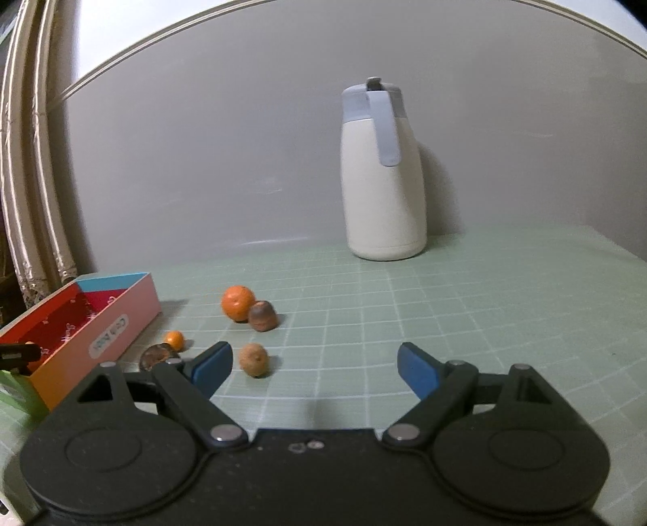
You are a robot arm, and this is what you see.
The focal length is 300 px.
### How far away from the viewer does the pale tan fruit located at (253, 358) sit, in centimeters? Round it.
23 cm.

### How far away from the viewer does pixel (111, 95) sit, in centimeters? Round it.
52 cm.

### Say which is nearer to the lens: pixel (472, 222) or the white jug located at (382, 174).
The white jug located at (382, 174).

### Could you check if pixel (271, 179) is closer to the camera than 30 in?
Yes.

